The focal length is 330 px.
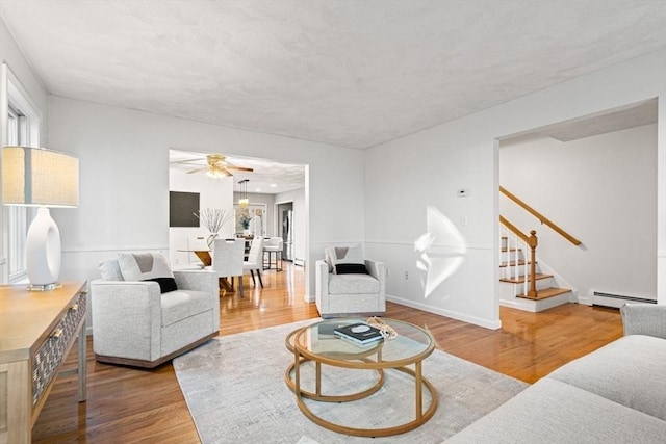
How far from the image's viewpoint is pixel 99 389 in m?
2.35

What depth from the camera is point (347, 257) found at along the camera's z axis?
14.8 ft

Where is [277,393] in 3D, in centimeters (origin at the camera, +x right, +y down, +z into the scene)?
(-38, 117, 226)

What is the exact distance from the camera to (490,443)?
0.97 metres

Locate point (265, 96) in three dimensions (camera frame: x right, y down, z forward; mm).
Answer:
(-683, -1281, 3369)

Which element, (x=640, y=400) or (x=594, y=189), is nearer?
(x=640, y=400)

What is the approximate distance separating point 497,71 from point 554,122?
826 mm

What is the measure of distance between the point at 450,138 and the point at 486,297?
78.2 inches

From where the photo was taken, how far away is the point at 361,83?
3.10 m

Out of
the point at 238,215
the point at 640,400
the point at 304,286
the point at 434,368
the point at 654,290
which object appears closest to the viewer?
the point at 640,400

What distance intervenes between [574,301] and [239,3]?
5.78 metres

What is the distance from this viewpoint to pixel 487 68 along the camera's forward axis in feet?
9.16

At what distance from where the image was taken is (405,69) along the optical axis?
2812 mm

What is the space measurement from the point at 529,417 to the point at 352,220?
4.47 m

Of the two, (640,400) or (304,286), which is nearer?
(640,400)

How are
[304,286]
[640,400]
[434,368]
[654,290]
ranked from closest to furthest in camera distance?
[640,400] → [434,368] → [654,290] → [304,286]

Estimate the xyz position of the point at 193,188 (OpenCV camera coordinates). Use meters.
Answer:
(-3.37, -0.80, 7.96)

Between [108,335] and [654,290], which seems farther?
[654,290]

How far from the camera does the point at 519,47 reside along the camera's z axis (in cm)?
246

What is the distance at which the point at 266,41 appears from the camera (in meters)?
2.36

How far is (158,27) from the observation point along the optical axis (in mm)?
2201

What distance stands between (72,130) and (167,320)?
2.34 metres

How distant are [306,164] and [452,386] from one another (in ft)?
11.9
